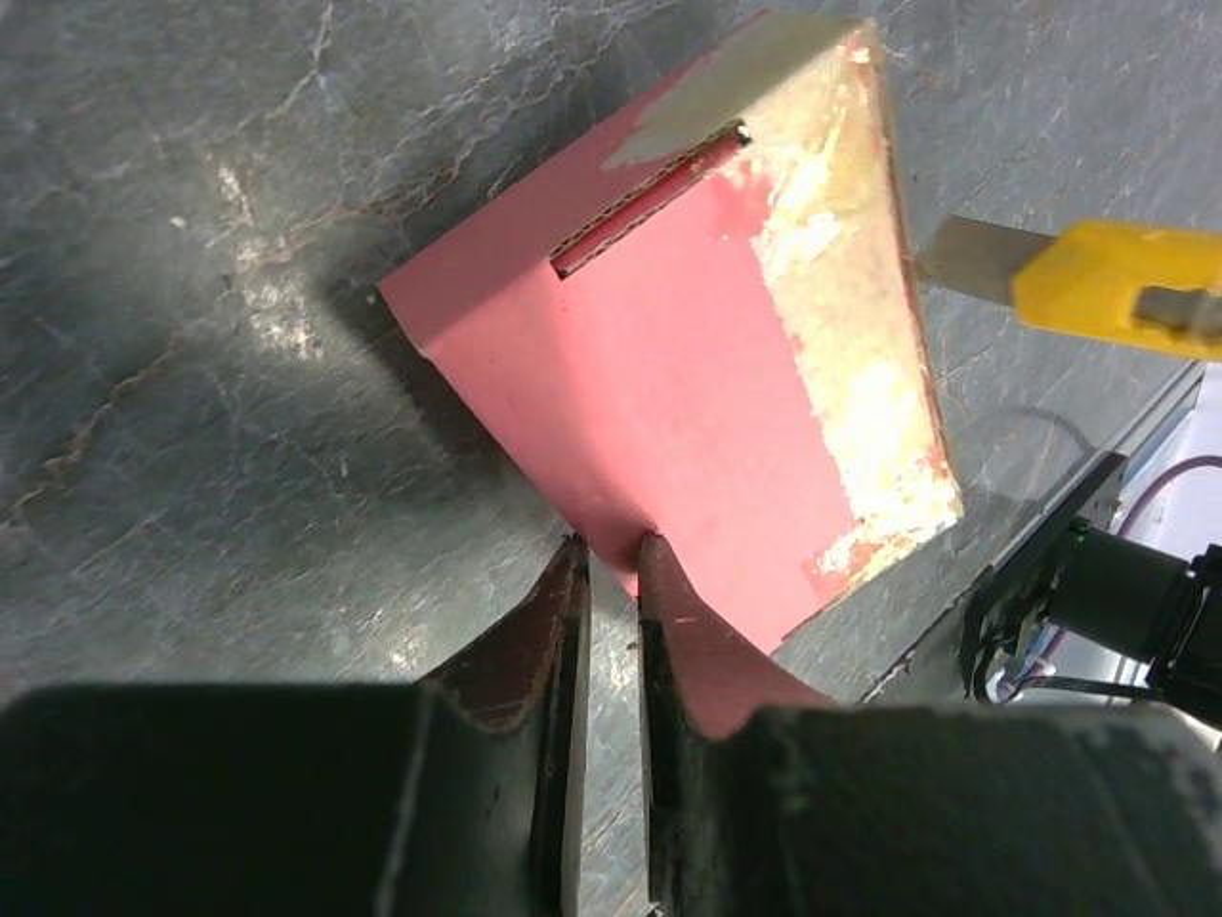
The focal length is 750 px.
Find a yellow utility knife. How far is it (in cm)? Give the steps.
Pixel: (1131, 285)
Edges: (1065, 333), (1084, 220)
Size in the image = sqrt((1084 - 1065)^2 + (333 - 220)^2) = 115 px
Physical size: about 1.9 cm
Distance from the camera = focal length * physical size / size in the image = 750 * 1.9 / 115 = 12.4 cm
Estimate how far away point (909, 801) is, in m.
0.031
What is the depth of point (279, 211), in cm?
10.8
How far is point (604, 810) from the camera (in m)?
0.218
